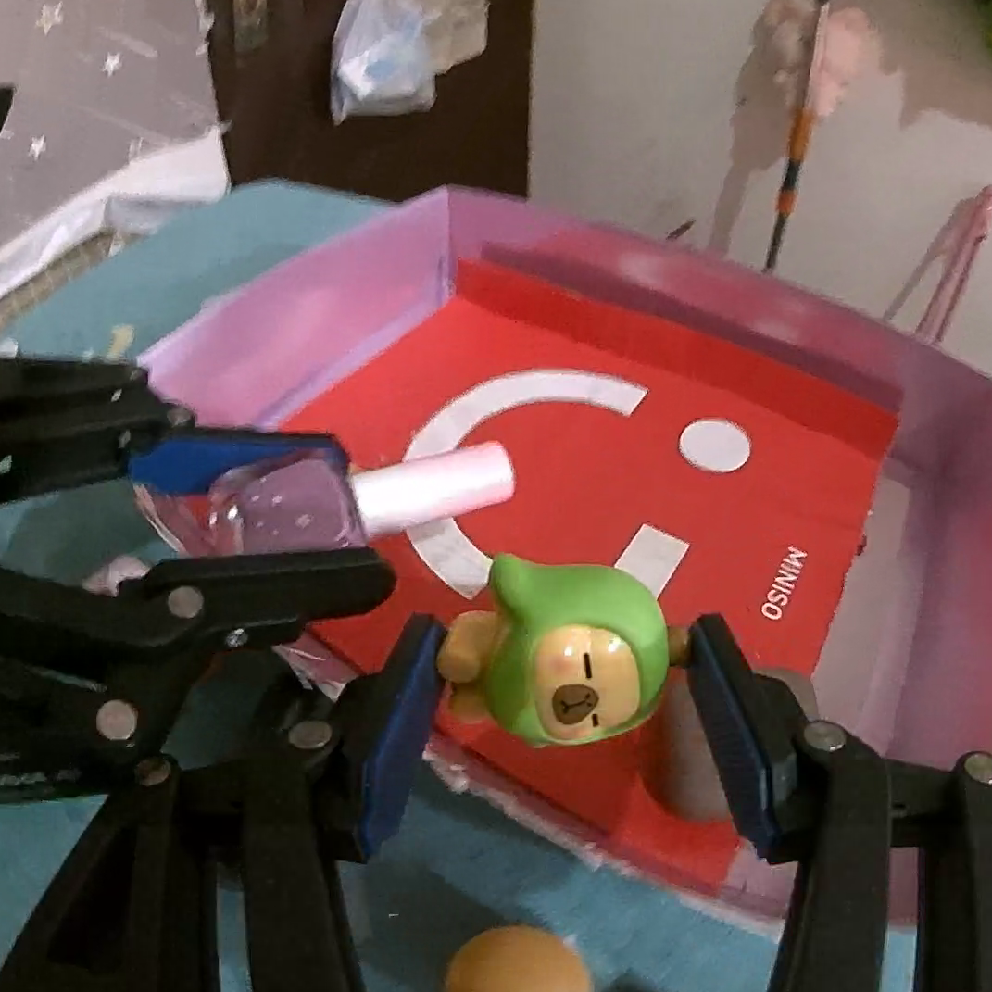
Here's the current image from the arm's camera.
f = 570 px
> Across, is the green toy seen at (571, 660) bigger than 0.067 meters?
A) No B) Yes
A)
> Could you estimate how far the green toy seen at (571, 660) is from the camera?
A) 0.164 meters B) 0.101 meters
B)
